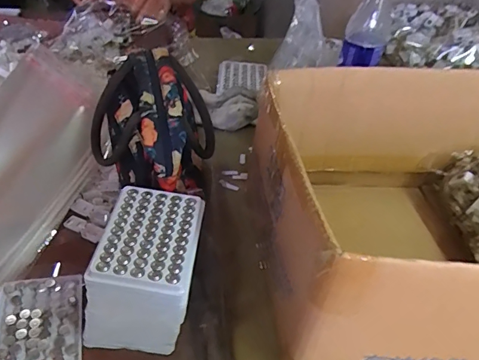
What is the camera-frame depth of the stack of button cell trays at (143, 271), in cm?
45.1
